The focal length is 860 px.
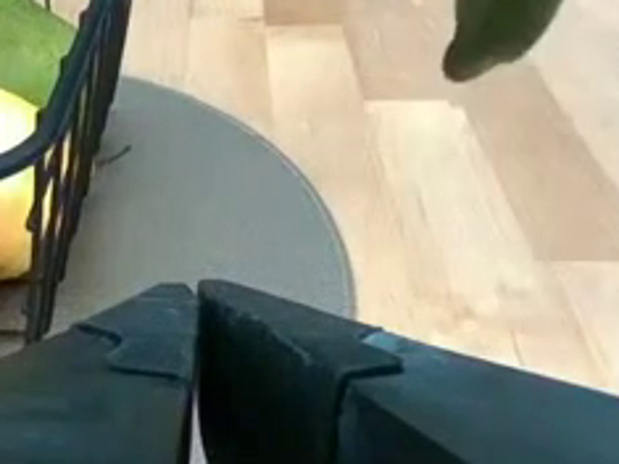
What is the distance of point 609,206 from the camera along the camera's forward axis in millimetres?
396

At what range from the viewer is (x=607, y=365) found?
31.7cm

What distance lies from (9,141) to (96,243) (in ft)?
0.235

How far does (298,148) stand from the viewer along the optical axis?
42.1 cm

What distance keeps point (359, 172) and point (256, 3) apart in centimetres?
21.1

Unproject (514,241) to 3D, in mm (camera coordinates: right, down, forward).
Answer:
(80, 3, 372)

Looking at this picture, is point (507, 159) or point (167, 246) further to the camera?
point (507, 159)

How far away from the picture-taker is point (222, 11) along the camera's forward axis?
1.829 feet

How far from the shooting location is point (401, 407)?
60 mm

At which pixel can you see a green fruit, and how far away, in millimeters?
[6,25], 344 millimeters

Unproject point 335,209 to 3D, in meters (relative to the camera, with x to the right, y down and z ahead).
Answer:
(0.010, -0.010, 0.381)

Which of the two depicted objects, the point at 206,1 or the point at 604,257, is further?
the point at 206,1

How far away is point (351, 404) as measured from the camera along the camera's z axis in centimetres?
6.6

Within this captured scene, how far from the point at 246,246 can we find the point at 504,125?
0.165 metres

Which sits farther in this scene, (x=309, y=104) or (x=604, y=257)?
(x=309, y=104)

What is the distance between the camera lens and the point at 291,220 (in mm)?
371

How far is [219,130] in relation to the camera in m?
0.427
